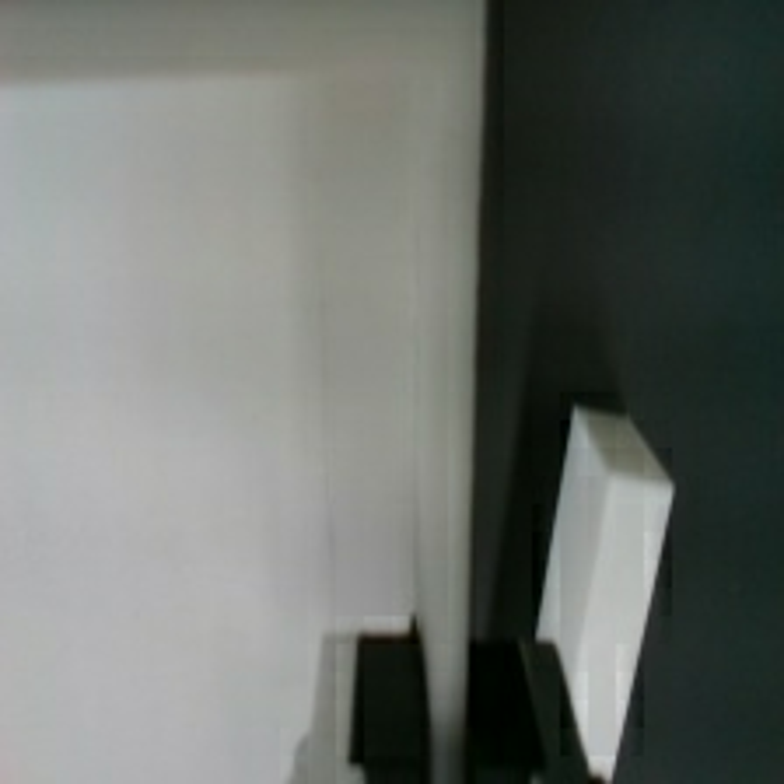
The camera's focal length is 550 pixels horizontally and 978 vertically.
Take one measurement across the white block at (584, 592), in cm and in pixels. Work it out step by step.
Real size: about 3.4 cm
Opposite edges: (548, 586), (648, 603)
Apparent size = sqrt((648 - 548)^2 + (603 - 586)^2) = 101 px
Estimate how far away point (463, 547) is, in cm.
18.2
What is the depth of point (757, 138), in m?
0.18
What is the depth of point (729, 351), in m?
0.19
